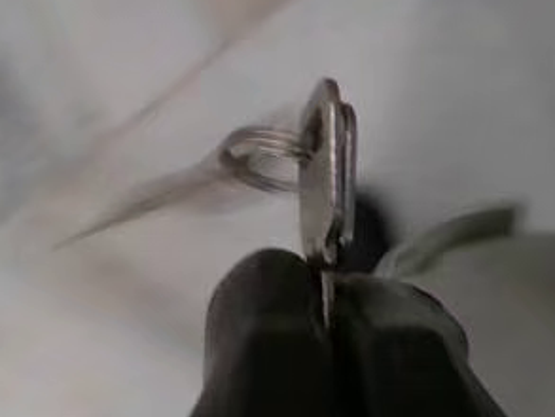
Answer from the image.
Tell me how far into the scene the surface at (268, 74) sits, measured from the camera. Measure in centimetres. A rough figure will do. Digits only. 63
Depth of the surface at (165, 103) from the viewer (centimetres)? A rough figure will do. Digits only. 64
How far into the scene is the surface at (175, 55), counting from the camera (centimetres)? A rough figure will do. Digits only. 63
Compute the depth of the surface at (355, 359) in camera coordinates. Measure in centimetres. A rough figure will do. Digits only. 7
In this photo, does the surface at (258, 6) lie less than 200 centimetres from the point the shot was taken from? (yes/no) yes
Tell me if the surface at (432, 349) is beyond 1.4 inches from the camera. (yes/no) yes
